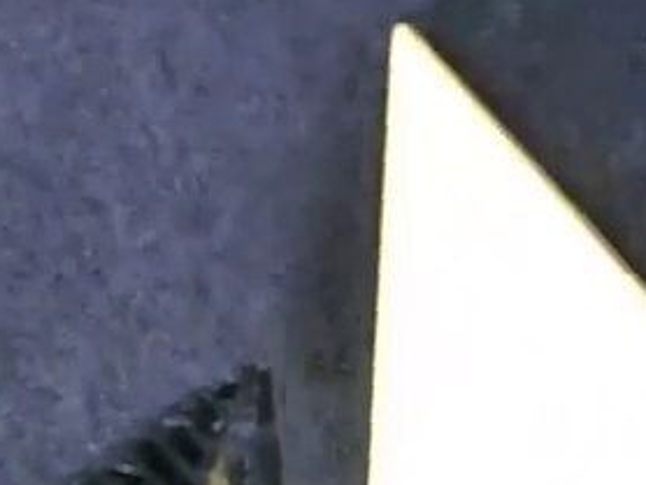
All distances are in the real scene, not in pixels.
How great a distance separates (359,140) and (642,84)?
0.03 meters

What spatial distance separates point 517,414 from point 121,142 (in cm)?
5.4

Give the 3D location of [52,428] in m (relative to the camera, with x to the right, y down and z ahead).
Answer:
(-0.034, 0.023, 0.134)

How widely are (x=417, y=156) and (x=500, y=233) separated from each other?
1.2 cm

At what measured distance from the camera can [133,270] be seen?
0.12 metres

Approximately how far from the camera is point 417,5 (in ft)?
0.36

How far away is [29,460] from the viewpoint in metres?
0.14

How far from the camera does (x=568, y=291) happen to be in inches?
4.49

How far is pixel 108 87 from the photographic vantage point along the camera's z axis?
0.12 metres

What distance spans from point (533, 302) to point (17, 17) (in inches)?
2.49

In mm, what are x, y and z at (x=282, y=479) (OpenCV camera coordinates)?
(-5, 30, 135)

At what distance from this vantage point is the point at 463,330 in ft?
0.38

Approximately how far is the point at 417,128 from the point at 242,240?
0.03 m

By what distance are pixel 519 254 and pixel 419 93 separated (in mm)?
20

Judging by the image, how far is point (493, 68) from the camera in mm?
113

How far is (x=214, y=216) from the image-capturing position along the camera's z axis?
12.1cm

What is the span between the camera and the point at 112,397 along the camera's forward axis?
0.432 feet

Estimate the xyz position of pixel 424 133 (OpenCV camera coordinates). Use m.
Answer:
(0.011, -0.012, 0.113)
